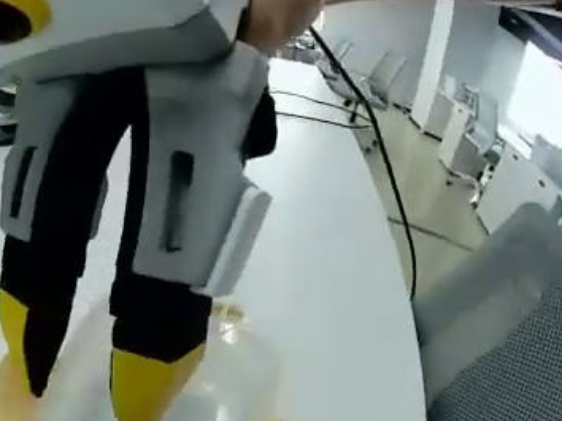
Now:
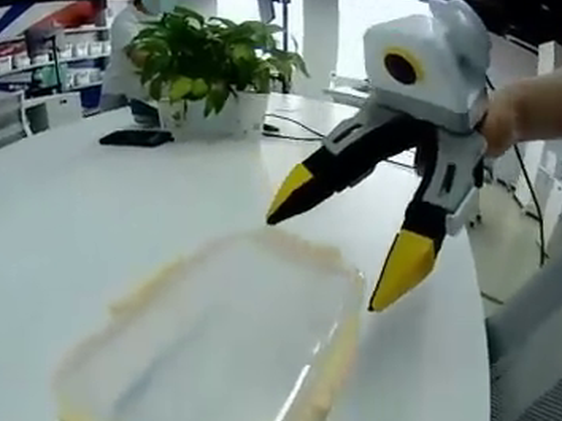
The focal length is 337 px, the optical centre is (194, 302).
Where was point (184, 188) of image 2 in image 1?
hidden
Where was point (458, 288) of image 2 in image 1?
[375, 267]
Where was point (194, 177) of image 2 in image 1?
hidden
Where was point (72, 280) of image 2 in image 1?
out of view
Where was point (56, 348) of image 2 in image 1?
out of view
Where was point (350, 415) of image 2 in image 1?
out of view
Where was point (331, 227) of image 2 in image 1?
hidden
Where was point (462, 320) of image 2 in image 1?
[384, 307]
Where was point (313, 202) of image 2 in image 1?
moved
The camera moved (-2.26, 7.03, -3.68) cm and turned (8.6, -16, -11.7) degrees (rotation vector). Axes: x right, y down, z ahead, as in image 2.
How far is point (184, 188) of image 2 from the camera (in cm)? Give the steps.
Same point in image 1: hidden, so can't triangulate
Depth by eye ≈ 46.9 cm
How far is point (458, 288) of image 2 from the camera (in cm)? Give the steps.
Same point in image 1: (375, 267)
Lens distortion: too large to triangulate
Depth by eye ≈ 29.3 cm
